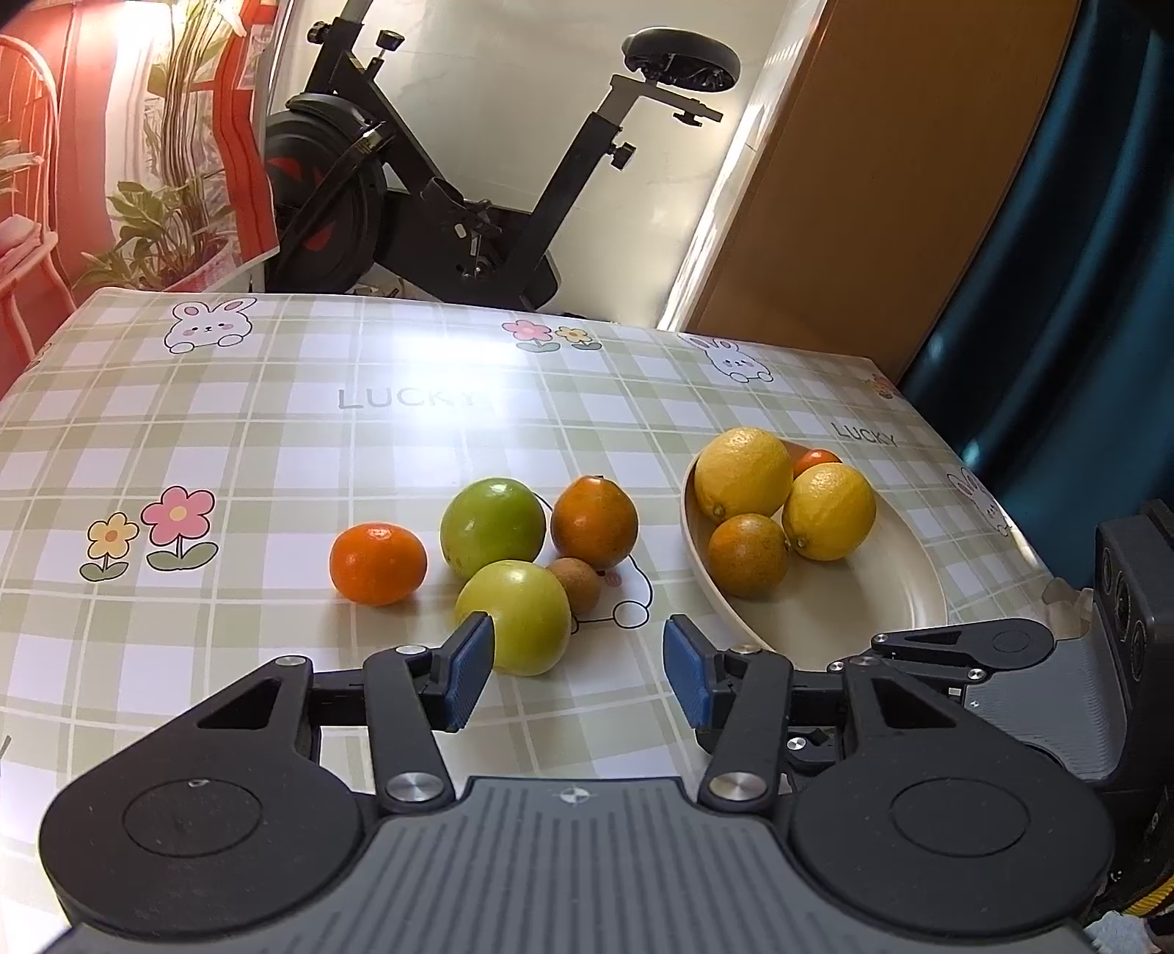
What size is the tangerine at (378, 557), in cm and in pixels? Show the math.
Physical size ≈ 3.5 cm
Opposite edges: (378, 522), (378, 607)
Apparent size = 607 − 522 = 85 px
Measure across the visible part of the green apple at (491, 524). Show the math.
Physical size ≈ 4.7 cm
Opposite edges: (439, 541), (543, 509)
Apparent size = √((543 − 439)² + (541 − 509)²) = 109 px
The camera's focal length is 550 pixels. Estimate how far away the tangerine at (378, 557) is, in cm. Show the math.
Depth = focal length × physical size ÷ apparent size = 550 × 3.5 ÷ 85 = 22.6 cm
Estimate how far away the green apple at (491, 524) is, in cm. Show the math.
Depth = focal length × physical size ÷ apparent size = 550 × 4.7 ÷ 109 = 23.7 cm
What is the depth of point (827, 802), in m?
0.052
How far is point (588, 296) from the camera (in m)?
1.287
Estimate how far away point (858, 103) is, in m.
0.450
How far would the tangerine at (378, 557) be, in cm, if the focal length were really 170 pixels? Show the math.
Depth = focal length × physical size ÷ apparent size = 170 × 3.5 ÷ 85 = 7.0 cm
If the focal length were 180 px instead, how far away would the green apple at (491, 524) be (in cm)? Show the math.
Depth = focal length × physical size ÷ apparent size = 180 × 4.7 ÷ 109 = 7.8 cm
